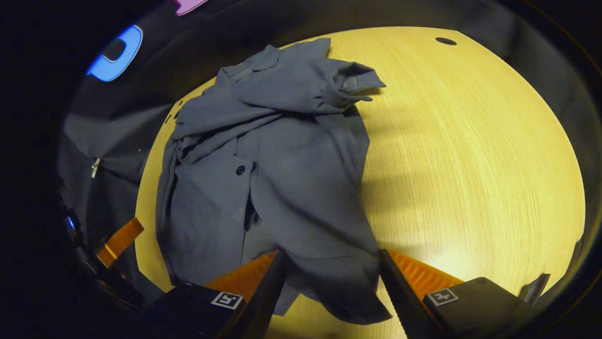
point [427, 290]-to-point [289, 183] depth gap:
0.13 meters.
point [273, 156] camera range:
0.24 meters.
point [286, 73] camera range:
0.30 meters.
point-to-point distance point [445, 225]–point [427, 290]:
0.10 meters.
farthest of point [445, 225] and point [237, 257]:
Point [237, 257].
